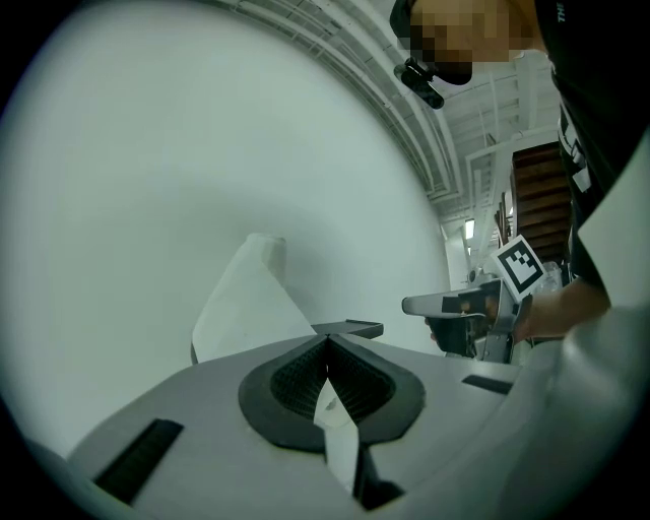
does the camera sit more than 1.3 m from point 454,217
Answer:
Yes.
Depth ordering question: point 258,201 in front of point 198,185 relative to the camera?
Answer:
No.
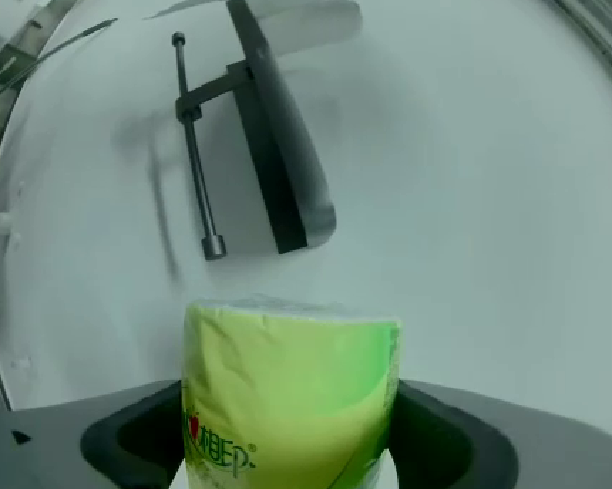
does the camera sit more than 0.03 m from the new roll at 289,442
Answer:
Yes.
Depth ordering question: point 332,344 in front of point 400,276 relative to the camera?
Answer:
Yes.
